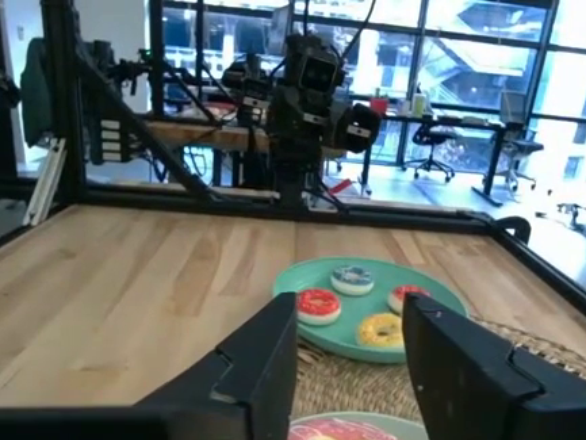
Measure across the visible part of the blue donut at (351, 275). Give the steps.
True size ≈ 4.6 cm
Edges: (332, 275), (371, 275)
Size in pixels = 371 − 332 = 39 px
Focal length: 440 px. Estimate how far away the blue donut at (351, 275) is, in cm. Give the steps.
Depth = focal length × true size ÷ size in pixels = 440 × 4.6 ÷ 39 = 51.9 cm
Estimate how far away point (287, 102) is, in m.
0.539
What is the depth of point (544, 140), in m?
4.536
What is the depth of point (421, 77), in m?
4.420
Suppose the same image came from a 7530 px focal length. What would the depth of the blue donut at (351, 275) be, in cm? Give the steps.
Depth = focal length × true size ÷ size in pixels = 7530 × 4.6 ÷ 39 = 888.2 cm
